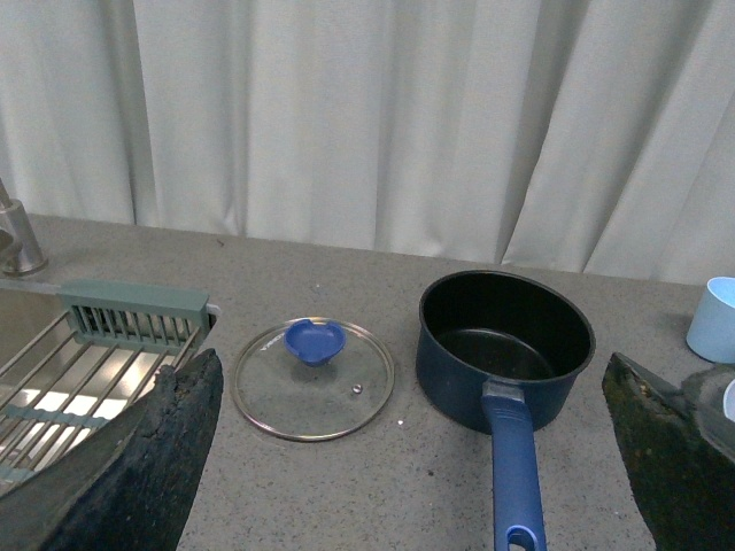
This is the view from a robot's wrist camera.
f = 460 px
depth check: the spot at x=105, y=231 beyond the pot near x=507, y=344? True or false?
true
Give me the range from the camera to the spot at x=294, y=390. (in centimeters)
I'd say 47.2cm.
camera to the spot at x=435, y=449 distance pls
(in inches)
It's roughly 16.6in from the lens.
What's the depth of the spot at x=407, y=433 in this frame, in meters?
Depth: 0.436m.
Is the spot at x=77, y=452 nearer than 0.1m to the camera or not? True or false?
true
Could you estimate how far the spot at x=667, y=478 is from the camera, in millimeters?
Roughly 79mm.
